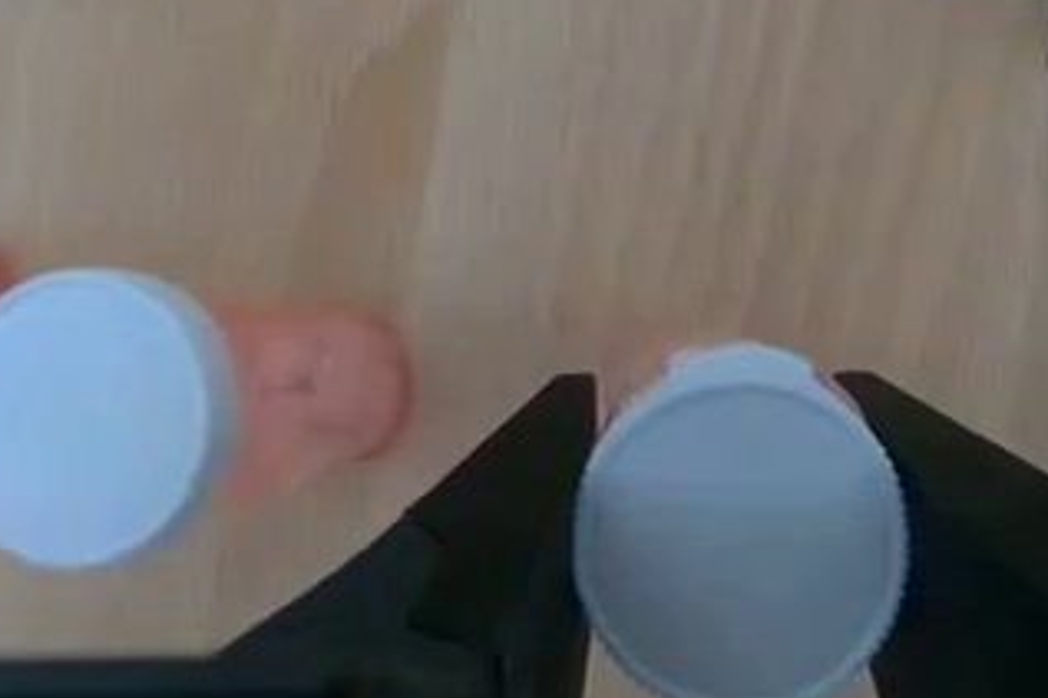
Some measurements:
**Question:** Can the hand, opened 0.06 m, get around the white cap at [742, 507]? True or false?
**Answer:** True.

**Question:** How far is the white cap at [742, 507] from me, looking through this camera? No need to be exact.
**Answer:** 0.08 m.

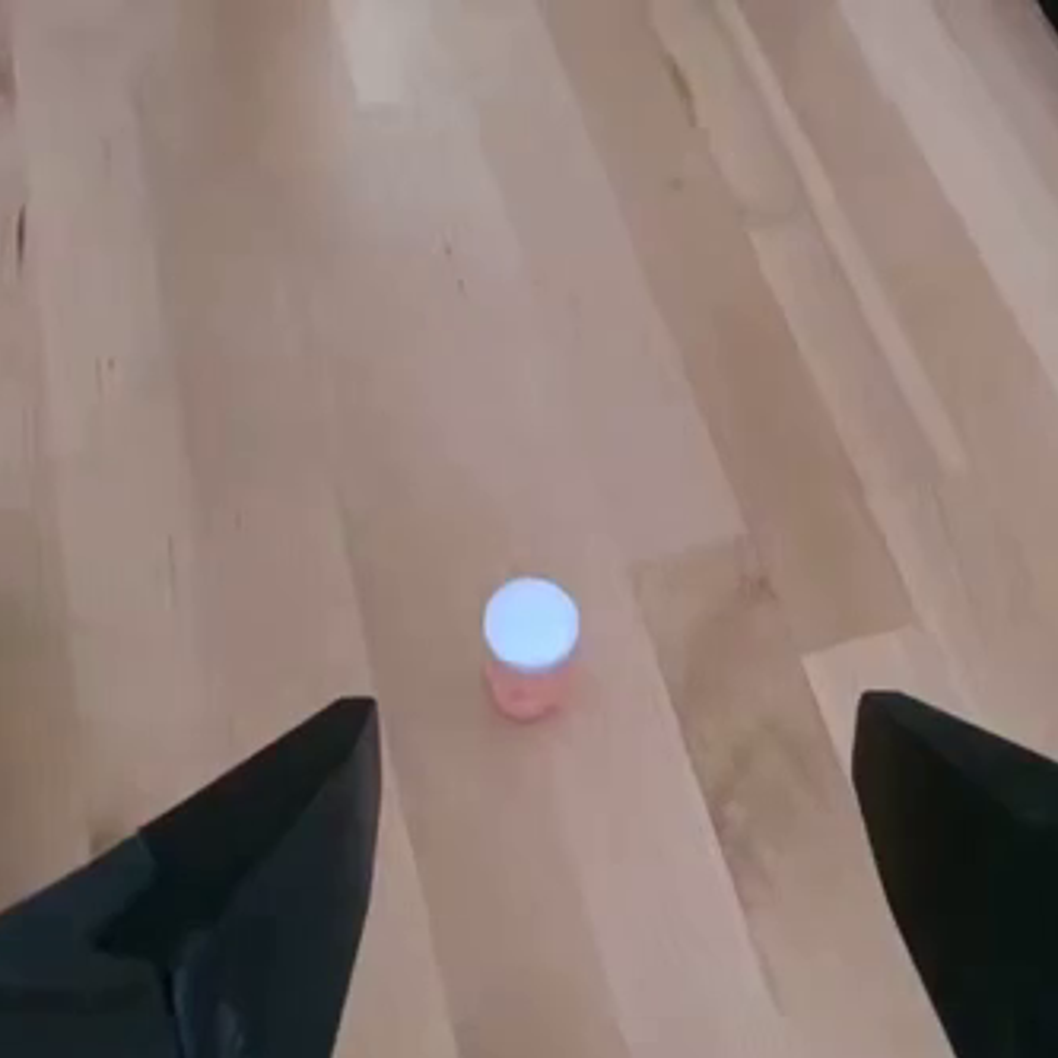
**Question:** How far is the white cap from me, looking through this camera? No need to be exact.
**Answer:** 0.29 m.

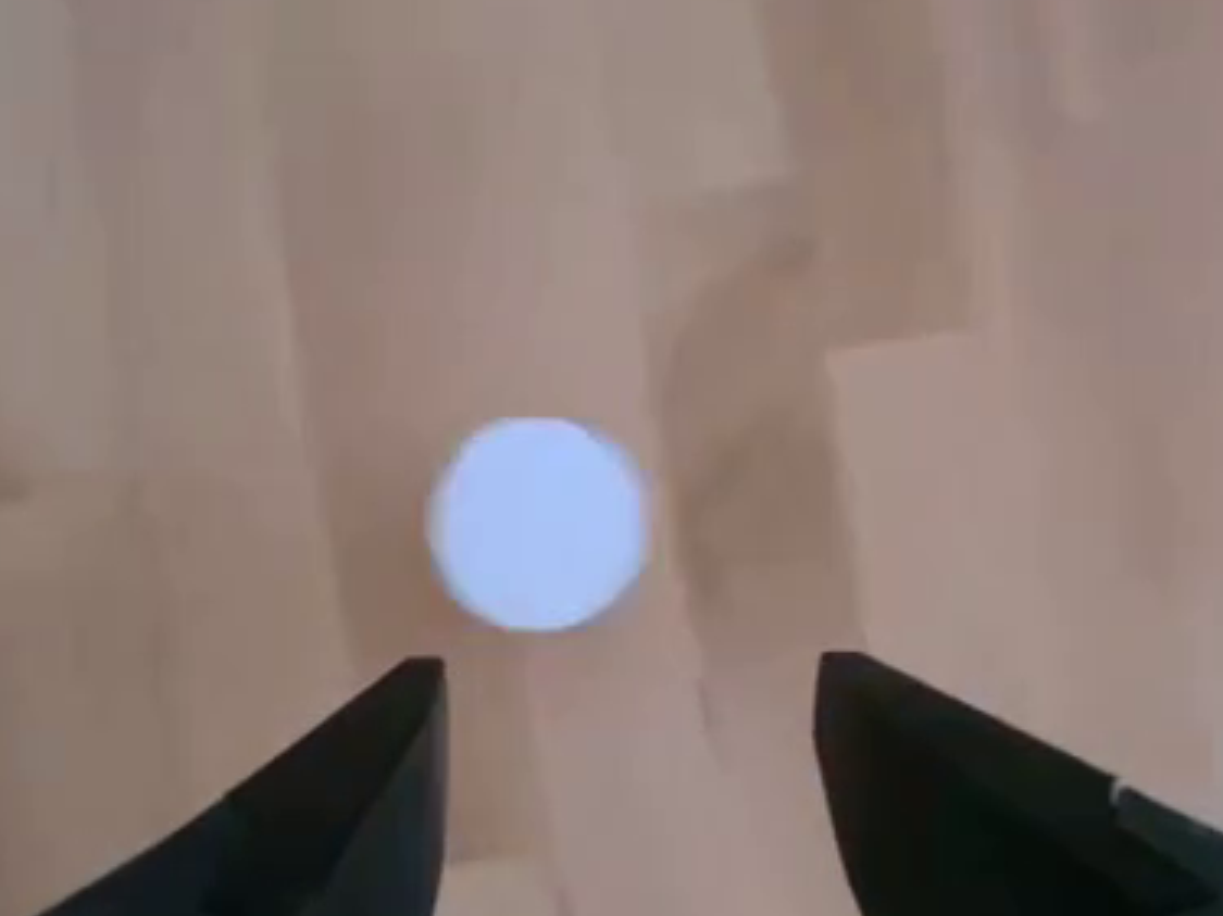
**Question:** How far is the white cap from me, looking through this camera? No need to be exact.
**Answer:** 0.22 m.

